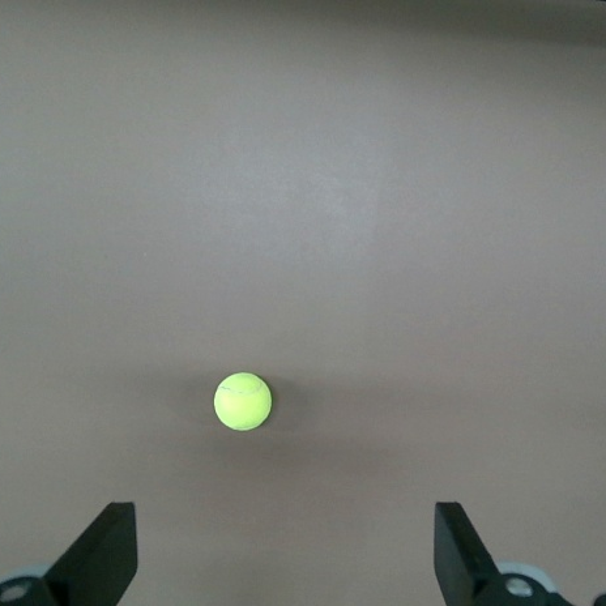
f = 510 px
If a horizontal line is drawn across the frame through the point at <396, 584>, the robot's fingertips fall above it.
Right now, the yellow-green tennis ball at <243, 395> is 15.7 in from the gripper tips.
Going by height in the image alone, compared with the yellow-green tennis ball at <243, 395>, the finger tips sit lower.
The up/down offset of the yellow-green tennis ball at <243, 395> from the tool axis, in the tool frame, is 2.2 in down.
